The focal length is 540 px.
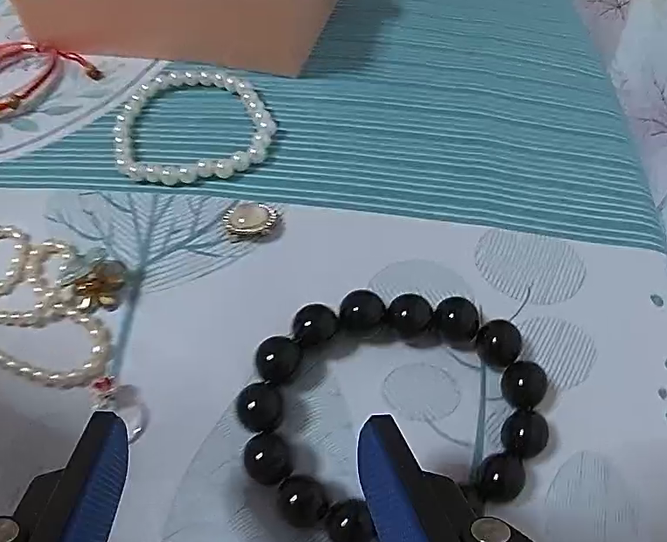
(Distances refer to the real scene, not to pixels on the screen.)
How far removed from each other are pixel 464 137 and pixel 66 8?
21.0 cm

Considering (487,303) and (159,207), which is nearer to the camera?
(487,303)

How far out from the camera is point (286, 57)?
0.236 m

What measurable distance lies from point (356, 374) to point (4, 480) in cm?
12.4

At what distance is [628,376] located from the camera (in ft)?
0.561

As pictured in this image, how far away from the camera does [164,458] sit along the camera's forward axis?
0.154 m

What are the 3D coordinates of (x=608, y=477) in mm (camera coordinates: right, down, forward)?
(94, 65, 153)

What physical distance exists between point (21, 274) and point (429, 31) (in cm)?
23.4

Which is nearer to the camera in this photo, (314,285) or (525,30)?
(314,285)

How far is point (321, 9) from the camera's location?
0.256 m

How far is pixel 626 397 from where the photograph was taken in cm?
16.7

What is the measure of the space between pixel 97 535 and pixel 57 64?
26.7cm

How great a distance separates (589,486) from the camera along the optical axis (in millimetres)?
152

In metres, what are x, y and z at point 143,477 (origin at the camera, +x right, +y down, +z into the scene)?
(-0.057, 0.064, 0.151)

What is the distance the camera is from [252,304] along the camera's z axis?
183mm

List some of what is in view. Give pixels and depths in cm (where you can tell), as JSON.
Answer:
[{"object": "pearl necklace", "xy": [16, 309]}, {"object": "white pearl bracelet", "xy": [195, 125]}, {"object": "black bead bracelet", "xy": [401, 405]}, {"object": "small pearl brooch", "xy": [249, 221], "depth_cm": 19.5}, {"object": "red cord bracelet", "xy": [7, 86]}]

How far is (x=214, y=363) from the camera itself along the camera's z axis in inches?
6.74

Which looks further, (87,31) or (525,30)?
(525,30)
